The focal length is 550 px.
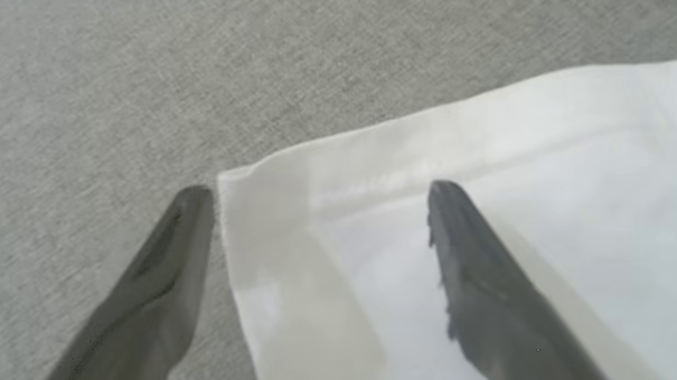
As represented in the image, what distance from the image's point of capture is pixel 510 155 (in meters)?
0.119

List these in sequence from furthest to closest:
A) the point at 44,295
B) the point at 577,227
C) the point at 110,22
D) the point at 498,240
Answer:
1. the point at 110,22
2. the point at 44,295
3. the point at 577,227
4. the point at 498,240

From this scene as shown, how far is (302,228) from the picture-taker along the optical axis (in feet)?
0.405

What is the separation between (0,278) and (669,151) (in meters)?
0.159

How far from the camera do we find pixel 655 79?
0.390 feet

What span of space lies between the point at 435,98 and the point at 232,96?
0.053 meters

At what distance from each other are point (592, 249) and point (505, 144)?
2.7 cm

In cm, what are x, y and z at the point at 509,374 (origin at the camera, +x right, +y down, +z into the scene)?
(2.2, 2.4, 7.3)

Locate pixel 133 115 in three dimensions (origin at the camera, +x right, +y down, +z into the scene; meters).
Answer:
(-0.056, -0.020, 0.147)

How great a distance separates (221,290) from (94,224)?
0.040 meters

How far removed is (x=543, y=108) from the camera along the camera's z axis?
12.0cm

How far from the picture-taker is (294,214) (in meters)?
0.124

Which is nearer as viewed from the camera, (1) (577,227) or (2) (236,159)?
(1) (577,227)

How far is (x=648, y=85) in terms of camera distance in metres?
0.119

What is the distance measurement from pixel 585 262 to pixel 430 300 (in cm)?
3.1

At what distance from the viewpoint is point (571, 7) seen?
13.2cm

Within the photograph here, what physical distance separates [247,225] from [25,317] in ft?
0.201

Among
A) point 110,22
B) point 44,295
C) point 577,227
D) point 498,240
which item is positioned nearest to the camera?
point 498,240

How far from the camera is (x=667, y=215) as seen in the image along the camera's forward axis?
108 mm

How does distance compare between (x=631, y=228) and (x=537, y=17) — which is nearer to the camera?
(x=631, y=228)

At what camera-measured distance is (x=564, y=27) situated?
131mm

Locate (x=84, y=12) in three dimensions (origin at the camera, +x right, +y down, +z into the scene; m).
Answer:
(-0.082, -0.057, 0.170)

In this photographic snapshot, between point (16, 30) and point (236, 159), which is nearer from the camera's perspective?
point (236, 159)
